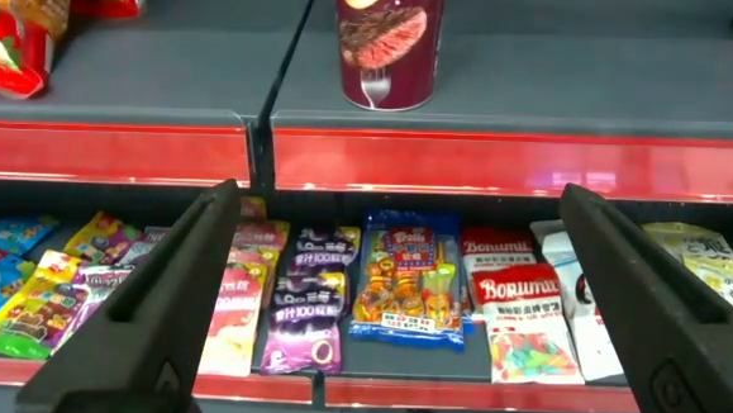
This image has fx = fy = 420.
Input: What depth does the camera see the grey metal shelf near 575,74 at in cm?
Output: Approximately 31.2 cm.
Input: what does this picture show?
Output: a robot gripper in front of store-style shelves with colorful snack and candy bags and a can.
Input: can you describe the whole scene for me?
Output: two dark gripper fingers reach in from the bottom corners toward a shelving unit with red front edges. the lower shelf holds a row of colorful candy and snack bags, including purple, blue and red-and-white ones. on the grey shelf above there's a dark red can with a picture of meat and a fork, plus some packages at the left edge.
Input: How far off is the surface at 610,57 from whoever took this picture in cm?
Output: Approximately 33.2 cm.
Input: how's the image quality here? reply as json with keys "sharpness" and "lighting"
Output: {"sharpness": "a bit soft", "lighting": "bright enough to see clearly, with some glare on the shiny surfaces"}
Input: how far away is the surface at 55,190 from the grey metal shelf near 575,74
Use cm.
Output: Approximately 88.4 cm.
